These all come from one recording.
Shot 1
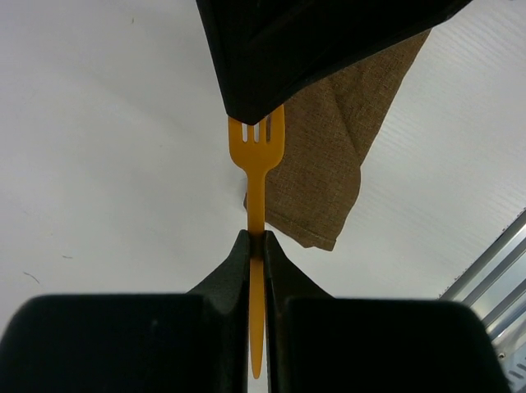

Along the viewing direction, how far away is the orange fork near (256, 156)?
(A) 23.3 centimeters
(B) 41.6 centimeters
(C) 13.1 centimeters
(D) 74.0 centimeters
C
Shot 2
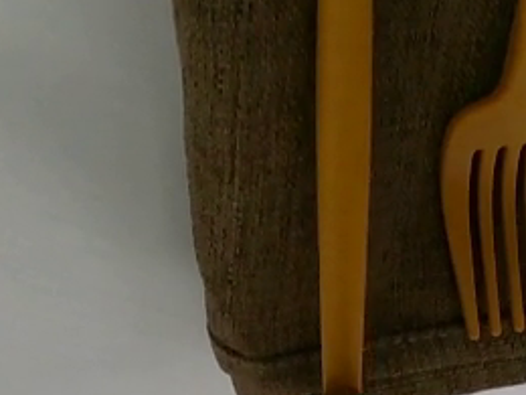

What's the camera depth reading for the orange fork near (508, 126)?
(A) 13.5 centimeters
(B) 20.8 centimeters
A
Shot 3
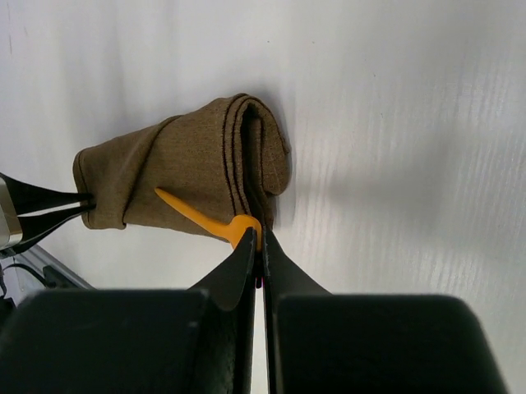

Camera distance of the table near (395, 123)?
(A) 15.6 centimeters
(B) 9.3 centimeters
A
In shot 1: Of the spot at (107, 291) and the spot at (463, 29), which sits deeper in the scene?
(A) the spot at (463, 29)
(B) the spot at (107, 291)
B
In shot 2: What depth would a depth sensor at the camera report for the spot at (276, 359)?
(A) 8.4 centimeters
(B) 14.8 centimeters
B
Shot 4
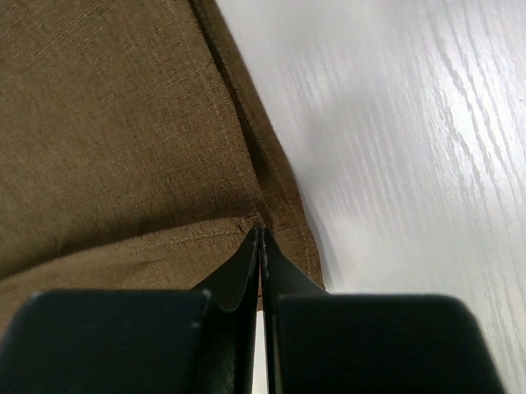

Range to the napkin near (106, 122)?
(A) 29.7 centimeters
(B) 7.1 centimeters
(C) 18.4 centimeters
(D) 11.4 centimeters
C
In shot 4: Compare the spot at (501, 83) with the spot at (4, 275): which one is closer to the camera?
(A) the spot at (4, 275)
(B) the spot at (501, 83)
B
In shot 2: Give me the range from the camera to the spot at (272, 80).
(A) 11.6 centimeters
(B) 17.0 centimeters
A
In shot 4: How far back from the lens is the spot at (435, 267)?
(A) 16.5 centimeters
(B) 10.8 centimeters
A
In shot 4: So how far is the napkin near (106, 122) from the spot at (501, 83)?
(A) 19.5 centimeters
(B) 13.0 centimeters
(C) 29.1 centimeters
A
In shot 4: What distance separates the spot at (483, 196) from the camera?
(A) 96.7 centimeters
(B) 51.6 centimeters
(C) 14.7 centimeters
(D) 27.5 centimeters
C
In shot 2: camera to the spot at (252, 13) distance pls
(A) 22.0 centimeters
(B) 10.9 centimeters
B
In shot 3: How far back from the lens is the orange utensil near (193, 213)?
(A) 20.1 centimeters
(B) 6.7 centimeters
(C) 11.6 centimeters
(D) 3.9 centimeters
A
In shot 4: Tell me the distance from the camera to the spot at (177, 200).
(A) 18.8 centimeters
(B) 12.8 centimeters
A
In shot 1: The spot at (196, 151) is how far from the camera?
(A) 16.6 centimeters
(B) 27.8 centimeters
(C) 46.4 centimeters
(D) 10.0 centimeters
B
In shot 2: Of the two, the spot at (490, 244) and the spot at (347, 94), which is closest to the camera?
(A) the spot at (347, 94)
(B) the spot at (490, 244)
A
